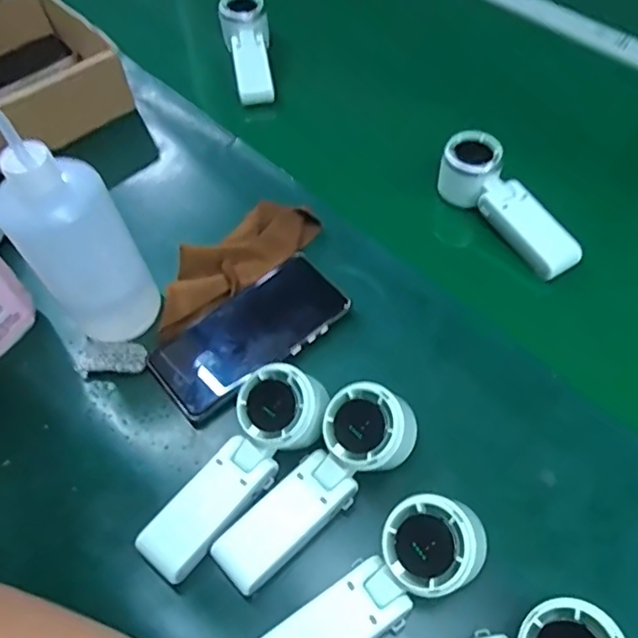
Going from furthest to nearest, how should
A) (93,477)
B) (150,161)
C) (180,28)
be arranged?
(180,28), (150,161), (93,477)

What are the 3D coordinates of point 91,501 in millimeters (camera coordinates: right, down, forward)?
(-169, 136, 437)

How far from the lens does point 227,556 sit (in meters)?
0.385

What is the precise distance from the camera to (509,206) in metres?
0.537

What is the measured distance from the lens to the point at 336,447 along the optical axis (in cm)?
39.3

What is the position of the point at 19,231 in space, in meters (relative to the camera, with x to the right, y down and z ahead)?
(-0.203, -0.059, 0.416)

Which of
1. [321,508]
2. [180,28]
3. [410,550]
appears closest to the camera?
[410,550]

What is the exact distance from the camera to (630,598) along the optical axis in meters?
0.353

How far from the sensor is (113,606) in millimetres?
393

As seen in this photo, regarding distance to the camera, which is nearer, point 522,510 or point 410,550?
point 410,550

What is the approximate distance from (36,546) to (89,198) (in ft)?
0.817

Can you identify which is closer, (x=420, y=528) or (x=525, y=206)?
(x=420, y=528)

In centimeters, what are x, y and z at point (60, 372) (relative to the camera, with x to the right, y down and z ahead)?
(-21.3, 4.5, 49.4)

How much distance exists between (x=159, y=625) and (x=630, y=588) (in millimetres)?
311

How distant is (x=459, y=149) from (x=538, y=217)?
10.0 cm

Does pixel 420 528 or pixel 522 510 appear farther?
pixel 522 510

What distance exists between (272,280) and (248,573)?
24.5 cm

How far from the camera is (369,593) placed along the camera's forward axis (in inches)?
14.04

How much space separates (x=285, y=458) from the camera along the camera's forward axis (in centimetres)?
43.1

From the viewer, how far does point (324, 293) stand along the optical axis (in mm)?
497

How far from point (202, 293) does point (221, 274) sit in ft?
0.082

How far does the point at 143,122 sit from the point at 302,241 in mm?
265

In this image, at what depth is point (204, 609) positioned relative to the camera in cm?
38.3
